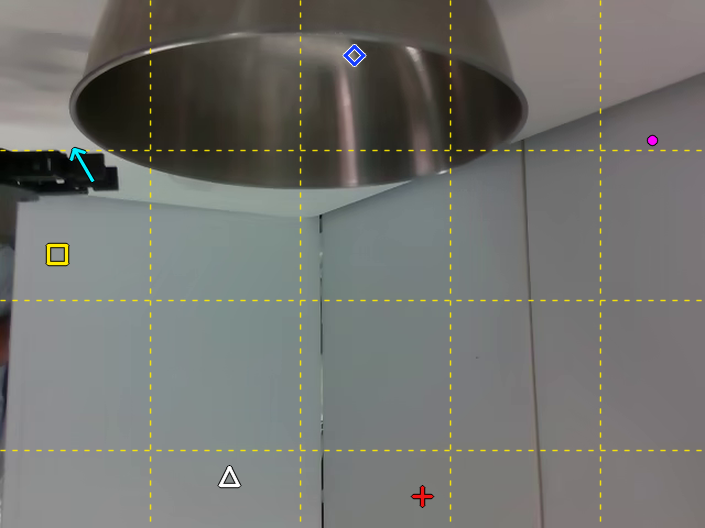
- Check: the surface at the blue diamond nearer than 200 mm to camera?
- Nope.
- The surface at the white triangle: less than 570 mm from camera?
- Nope.
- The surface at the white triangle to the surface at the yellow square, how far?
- It's about 349 mm.
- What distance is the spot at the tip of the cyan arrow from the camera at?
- 647 mm, roughly.
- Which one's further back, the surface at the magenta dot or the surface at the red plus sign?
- The surface at the red plus sign is further.
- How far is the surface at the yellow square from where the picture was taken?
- Estimated at 801 mm.
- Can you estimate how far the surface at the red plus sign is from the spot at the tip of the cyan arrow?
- They're about 515 mm apart.
